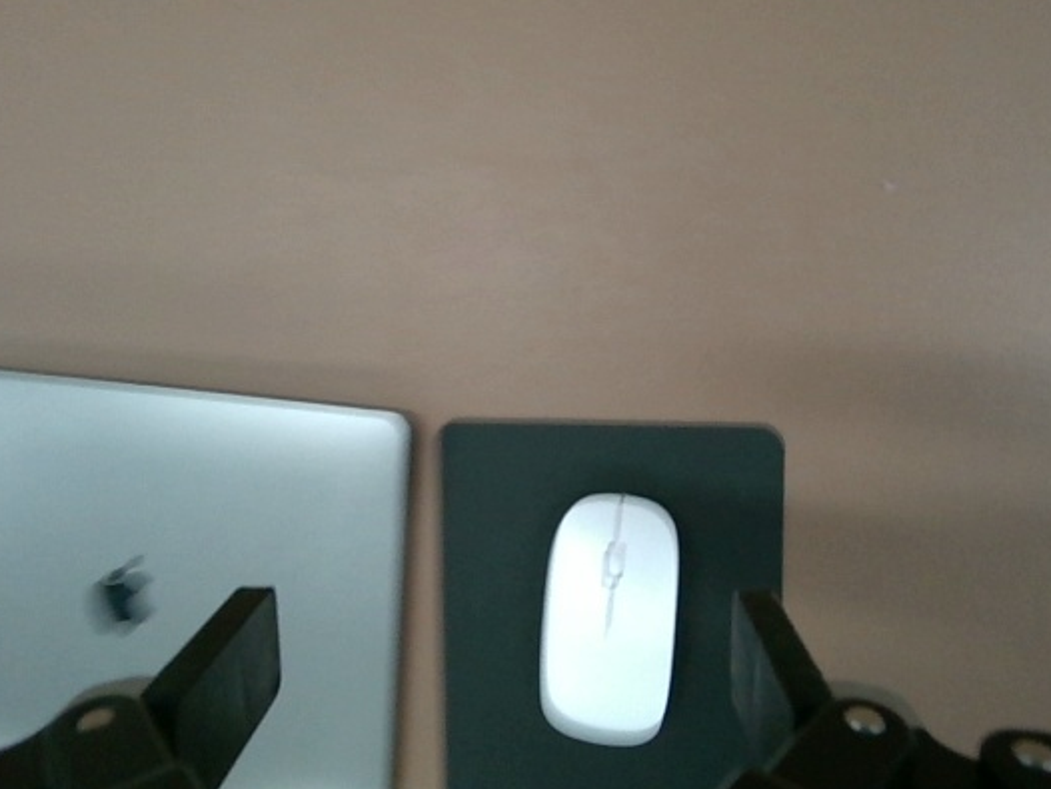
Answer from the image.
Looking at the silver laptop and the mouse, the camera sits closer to the mouse.
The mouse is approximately 6 cm in width.
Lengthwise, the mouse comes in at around 11 cm.
